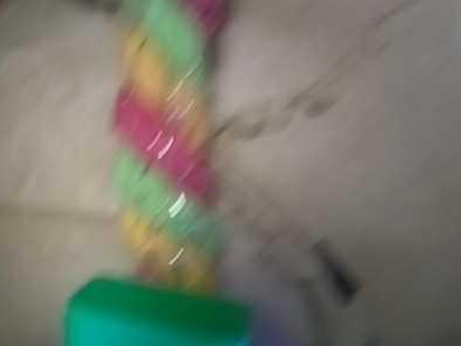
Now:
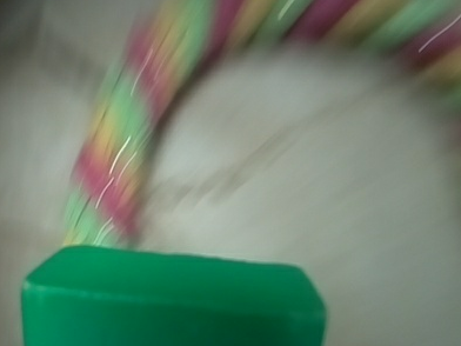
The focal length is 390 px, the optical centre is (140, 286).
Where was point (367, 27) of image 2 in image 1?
out of view
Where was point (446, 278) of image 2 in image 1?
out of view
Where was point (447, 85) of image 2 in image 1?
out of view
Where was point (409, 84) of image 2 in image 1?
out of view
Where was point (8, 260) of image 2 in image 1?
[51, 256]
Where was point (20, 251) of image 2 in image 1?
[63, 242]
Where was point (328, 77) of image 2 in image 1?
out of view
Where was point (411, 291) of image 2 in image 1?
out of view
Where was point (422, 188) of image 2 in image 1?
out of view
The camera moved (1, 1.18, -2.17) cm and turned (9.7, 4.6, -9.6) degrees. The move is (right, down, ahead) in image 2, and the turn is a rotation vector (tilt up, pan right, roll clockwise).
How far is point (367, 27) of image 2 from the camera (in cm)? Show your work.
Same point in image 1: out of view, so can't triangulate
Depth ≈ 9.4 cm
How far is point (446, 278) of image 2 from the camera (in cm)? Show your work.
Same point in image 1: out of view, so can't triangulate
Depth ≈ 10.4 cm
